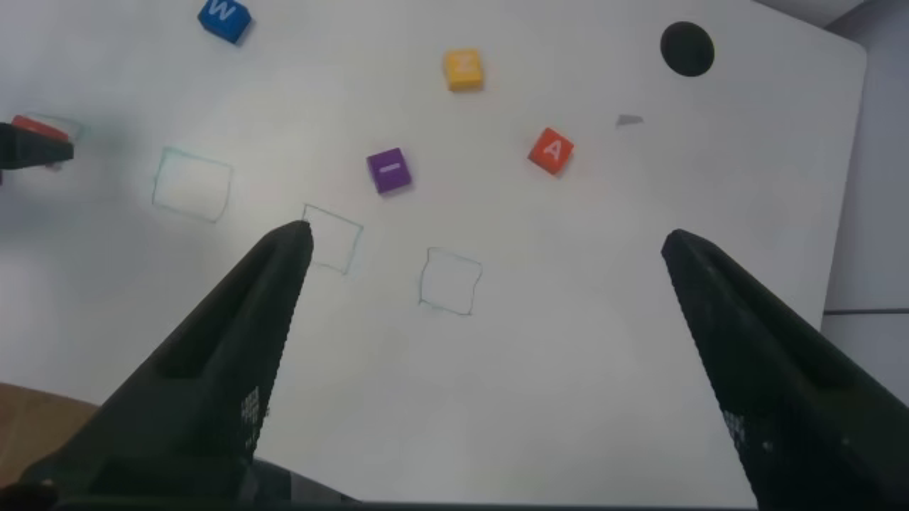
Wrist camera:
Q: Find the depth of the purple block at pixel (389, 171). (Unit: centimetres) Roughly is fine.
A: I'd say 39 centimetres.
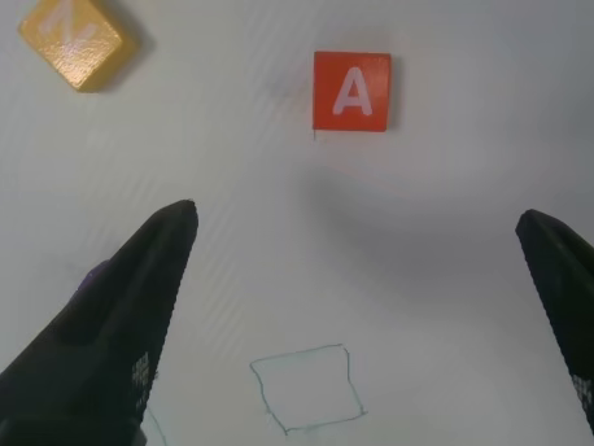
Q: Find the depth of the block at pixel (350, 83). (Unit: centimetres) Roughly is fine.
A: I'd say 16 centimetres.
